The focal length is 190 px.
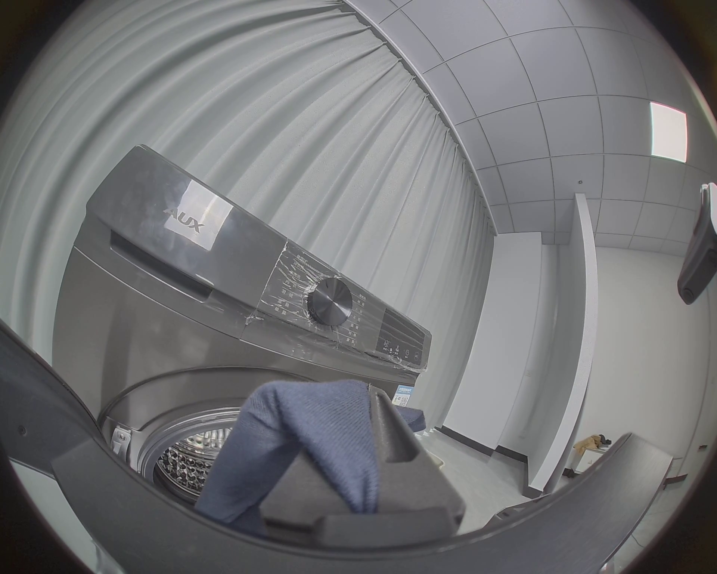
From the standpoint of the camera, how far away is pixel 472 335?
2076 millimetres

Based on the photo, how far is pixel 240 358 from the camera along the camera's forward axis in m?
0.185

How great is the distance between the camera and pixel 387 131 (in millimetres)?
1041

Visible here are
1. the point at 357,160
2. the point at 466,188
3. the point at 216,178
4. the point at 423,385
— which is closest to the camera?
the point at 216,178

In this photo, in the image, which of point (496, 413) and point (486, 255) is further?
point (486, 255)

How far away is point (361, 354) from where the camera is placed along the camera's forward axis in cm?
28.2

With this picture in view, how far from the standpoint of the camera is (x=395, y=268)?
43.71 inches

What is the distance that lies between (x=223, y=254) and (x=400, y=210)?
1.106m

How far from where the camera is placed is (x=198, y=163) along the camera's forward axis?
0.473 metres

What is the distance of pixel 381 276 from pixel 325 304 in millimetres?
837

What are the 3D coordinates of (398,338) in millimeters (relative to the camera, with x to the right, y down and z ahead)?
(74, 95, 342)

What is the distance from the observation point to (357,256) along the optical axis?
0.941 meters

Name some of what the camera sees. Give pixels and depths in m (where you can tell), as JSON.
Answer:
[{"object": "drum", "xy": [186, 462]}, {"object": "navy shirt", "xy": [314, 426]}, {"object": "washing machine", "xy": [186, 261], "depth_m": 0.142}]

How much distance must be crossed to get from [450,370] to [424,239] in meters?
1.359

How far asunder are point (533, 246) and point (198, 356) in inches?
133.12

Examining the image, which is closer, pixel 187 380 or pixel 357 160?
pixel 187 380

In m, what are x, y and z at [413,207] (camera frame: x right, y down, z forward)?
(0.374, -0.513, 1.204)

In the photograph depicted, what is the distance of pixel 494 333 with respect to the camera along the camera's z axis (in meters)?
2.044
